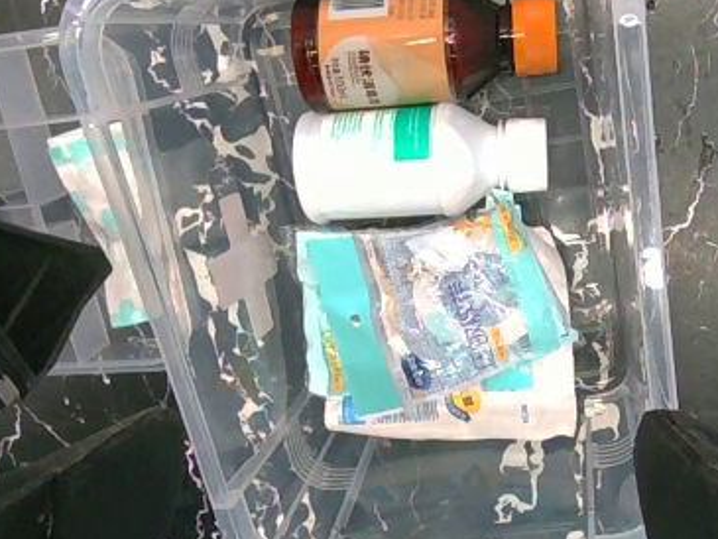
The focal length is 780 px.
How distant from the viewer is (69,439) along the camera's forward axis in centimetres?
44.4

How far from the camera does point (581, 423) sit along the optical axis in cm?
36.7

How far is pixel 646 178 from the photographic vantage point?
0.694 ft

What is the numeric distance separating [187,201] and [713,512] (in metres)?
0.221

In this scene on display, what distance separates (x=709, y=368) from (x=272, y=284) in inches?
8.02

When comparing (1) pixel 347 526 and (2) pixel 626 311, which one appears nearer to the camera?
(1) pixel 347 526

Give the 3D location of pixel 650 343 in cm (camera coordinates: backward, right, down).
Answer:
(-22.4, 8.8, 2.2)

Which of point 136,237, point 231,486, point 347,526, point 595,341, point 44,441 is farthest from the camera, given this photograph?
point 44,441

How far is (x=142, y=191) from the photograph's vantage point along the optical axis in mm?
261

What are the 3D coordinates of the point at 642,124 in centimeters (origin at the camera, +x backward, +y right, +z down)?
(-20.9, 7.8, -4.0)

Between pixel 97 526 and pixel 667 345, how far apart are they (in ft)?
0.563

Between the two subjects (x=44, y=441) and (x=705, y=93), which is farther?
(x=44, y=441)

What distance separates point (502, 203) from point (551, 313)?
0.158 ft

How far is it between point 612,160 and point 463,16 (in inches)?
3.64

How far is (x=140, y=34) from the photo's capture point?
10.24 inches

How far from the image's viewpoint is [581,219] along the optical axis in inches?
13.31

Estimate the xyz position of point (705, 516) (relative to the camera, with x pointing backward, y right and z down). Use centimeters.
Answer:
(-10.4, 5.0, 3.6)

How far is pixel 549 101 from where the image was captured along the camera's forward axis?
327 millimetres

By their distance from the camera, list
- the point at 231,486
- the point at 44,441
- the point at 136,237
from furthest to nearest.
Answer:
the point at 44,441
the point at 231,486
the point at 136,237

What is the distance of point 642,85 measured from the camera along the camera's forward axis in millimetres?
205

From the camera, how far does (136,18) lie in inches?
9.87

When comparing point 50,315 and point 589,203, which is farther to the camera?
point 589,203

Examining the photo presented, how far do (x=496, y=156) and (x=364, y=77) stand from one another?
5.9cm
